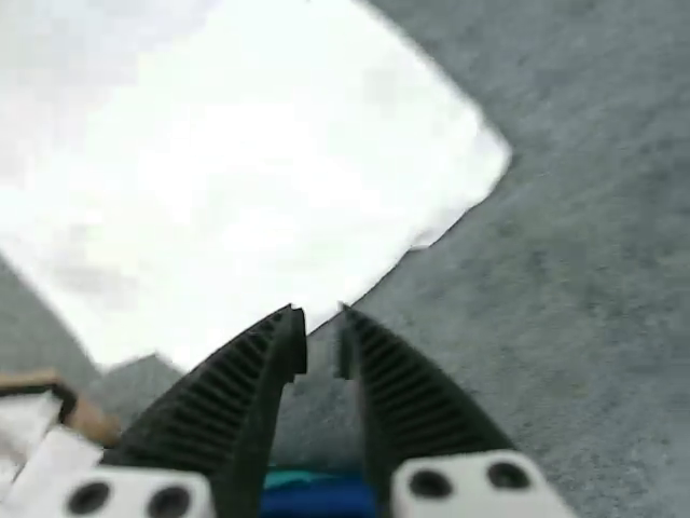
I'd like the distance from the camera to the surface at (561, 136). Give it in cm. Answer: Depth: 20.2 centimeters.
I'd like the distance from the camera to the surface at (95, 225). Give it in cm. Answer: Depth: 21.6 centimeters.
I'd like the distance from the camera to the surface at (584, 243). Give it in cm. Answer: Depth: 22.1 centimeters.
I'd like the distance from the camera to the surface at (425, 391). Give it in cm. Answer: Depth: 9.7 centimeters.
